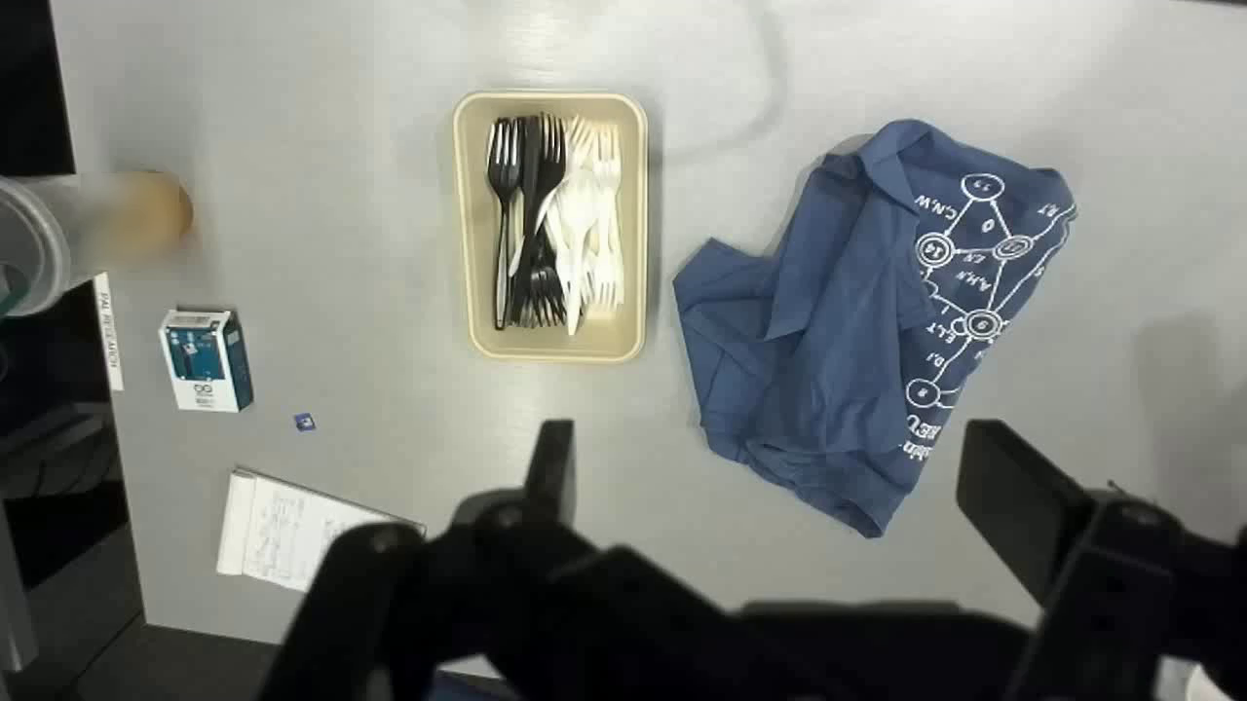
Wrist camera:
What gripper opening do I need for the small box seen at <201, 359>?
0.075 meters
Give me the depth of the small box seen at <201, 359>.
0.681 meters
